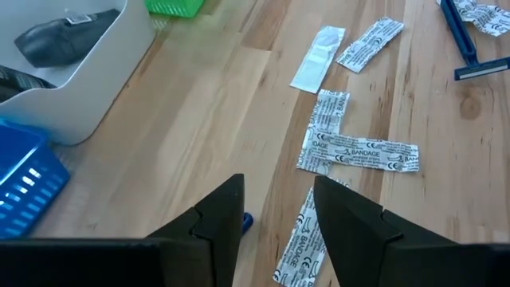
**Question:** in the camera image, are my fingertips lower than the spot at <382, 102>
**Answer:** yes

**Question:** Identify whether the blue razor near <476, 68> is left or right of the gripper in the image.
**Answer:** right

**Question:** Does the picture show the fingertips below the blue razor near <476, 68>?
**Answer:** yes

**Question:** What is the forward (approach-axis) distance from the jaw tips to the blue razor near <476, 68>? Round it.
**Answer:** 6 inches

